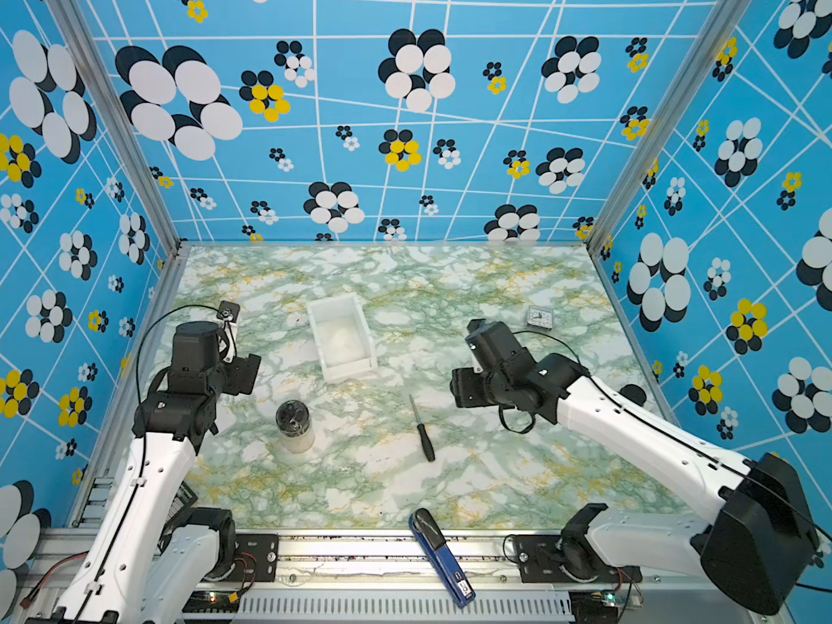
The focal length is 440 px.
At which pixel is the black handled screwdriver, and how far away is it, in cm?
(420, 425), 89.4 cm
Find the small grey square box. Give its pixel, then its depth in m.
(542, 317), 1.042 m
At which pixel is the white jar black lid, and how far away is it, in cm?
(293, 419), 79.8 cm
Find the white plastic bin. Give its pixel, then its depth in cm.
(344, 341), 102.8 cm
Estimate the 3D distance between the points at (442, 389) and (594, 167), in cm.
65.6
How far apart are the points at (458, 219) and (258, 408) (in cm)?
71.3
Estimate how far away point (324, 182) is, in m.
1.13
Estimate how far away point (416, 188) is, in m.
1.13
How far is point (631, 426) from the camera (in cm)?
49.2
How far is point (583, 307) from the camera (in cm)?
108.4
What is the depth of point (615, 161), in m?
1.06
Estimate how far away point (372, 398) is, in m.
0.94
